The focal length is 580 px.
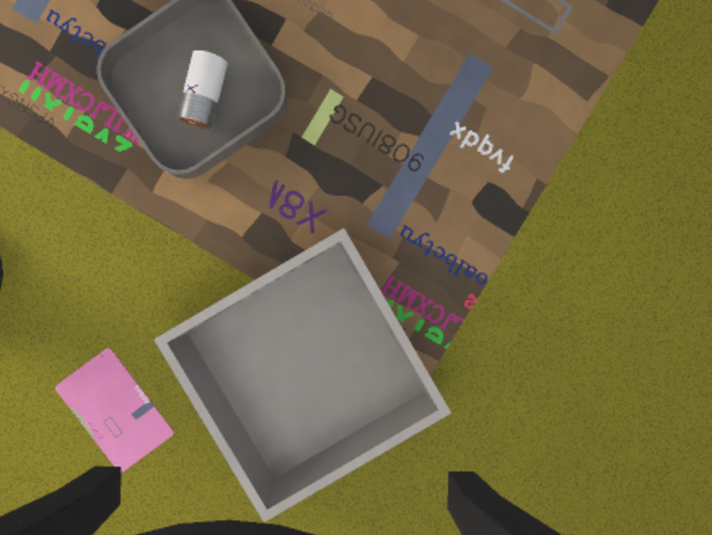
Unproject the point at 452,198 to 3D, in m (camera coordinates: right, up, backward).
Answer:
(0.075, 0.054, -0.461)

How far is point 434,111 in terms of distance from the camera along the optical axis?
46.0cm

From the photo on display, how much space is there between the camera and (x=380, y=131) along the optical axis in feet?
1.502

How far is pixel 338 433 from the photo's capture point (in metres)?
0.452

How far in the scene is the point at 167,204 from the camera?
448 millimetres

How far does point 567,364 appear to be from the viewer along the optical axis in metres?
0.466

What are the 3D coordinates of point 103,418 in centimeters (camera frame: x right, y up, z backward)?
(-20.0, -11.9, -44.4)

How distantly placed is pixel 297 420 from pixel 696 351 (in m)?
0.324

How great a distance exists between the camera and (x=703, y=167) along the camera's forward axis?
47.2cm

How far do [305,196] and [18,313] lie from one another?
243 mm

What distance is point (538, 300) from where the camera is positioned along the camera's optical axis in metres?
0.464

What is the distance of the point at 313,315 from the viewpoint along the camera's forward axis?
0.451 metres

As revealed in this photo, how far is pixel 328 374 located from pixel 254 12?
11.30 inches
